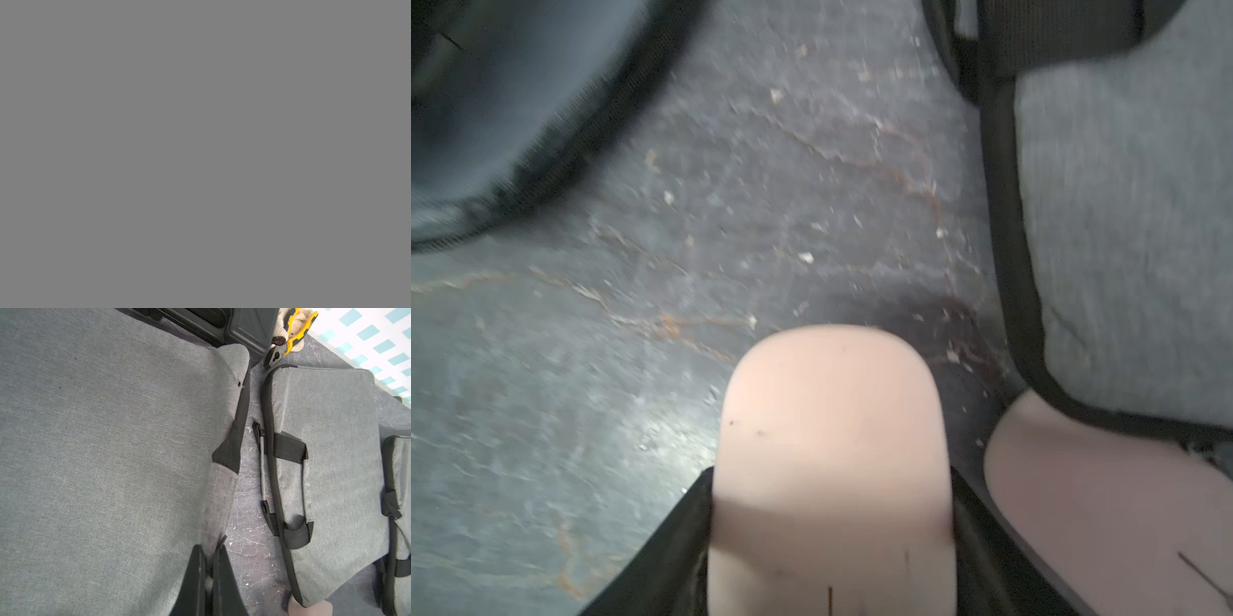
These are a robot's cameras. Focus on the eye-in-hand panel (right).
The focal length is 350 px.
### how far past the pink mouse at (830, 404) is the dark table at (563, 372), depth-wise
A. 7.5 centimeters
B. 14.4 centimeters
A

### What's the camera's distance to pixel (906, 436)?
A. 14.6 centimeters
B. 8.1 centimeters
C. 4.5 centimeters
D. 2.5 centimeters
B

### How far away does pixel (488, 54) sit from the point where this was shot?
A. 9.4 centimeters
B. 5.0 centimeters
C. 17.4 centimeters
C

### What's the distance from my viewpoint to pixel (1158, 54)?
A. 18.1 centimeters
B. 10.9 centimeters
B

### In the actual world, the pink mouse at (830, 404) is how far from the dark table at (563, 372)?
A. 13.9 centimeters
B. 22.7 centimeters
A

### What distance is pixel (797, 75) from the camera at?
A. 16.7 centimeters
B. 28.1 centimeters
A

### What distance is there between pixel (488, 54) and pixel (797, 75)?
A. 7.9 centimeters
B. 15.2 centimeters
B

